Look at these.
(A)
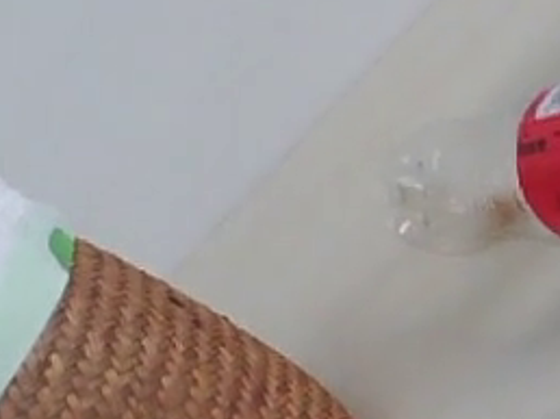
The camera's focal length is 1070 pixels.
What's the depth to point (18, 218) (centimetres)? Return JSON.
{"value_cm": 46.5}

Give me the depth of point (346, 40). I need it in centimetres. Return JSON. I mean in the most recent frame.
{"value_cm": 75.7}

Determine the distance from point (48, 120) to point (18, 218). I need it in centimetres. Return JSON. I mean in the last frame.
{"value_cm": 39.3}

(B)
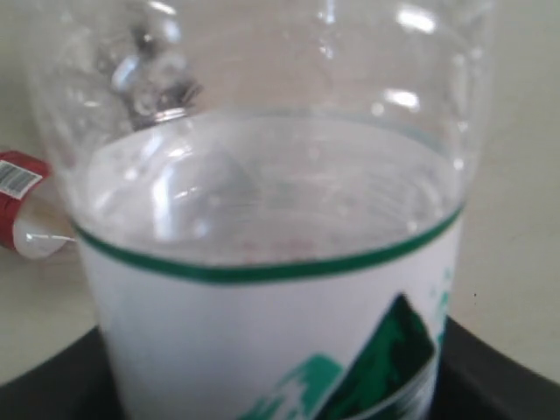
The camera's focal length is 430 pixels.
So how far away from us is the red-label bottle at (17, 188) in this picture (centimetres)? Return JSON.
{"value_cm": 26.6}

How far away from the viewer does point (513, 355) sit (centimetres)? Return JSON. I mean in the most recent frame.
{"value_cm": 26.8}

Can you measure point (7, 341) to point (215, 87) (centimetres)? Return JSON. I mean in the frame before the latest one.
{"value_cm": 40.6}

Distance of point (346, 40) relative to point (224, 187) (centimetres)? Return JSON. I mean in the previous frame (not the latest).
{"value_cm": 17.9}

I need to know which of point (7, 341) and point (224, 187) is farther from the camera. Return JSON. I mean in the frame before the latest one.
{"value": "point (224, 187)"}

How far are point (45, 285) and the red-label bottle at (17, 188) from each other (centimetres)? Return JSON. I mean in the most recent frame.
{"value_cm": 8.0}

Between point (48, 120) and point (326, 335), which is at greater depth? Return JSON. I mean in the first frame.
{"value": "point (48, 120)"}

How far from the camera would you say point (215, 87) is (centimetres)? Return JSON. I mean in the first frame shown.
{"value_cm": 80.2}

